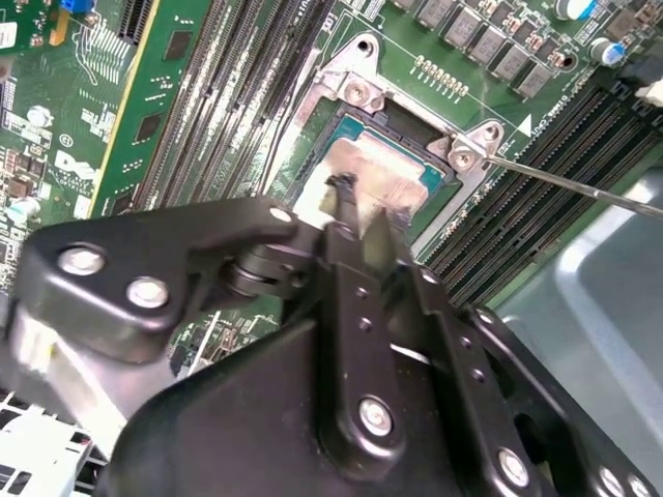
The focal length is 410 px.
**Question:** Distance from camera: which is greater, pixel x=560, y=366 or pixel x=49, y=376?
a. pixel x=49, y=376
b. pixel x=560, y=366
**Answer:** b

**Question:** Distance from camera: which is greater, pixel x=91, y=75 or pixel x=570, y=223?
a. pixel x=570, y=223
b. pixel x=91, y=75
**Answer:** a

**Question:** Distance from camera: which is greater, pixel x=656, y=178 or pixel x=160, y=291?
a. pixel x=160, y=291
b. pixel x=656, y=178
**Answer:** b

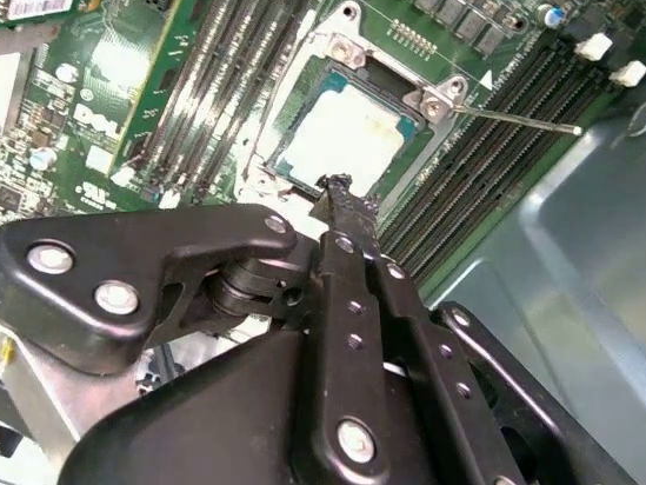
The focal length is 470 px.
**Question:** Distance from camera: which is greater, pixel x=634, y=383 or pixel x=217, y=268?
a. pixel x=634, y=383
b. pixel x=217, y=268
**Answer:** a

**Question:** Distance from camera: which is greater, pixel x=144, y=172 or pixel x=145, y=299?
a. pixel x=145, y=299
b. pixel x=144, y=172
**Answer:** b

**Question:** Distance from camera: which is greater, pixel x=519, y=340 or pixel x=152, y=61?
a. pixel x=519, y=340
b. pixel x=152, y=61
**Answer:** a

